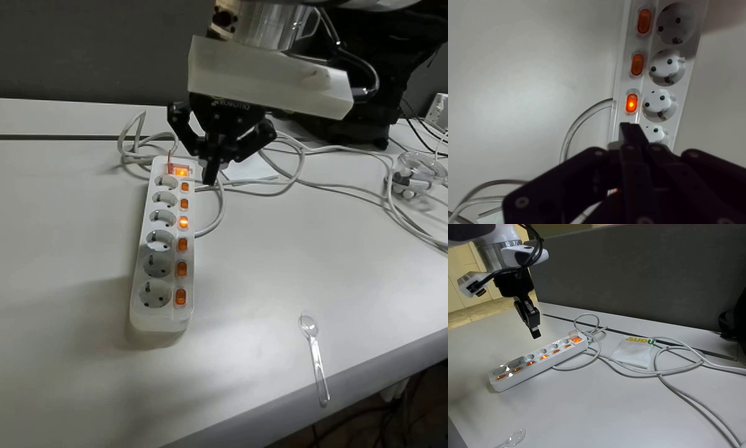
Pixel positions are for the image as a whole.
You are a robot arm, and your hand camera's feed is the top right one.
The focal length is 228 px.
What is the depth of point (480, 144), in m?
0.322
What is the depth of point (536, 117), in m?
0.306
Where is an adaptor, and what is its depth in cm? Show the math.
Location: (650, 88)
Edges: (617, 64), (691, 74)
Apparent size = √((691 − 617)² + (74 − 64)²) = 75 px
Actual size ≈ 7.9 cm
Distance from the camera = focal length × actual size ÷ apparent size = 228 × 7.9 ÷ 75 = 24.0 cm
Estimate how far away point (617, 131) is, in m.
0.269
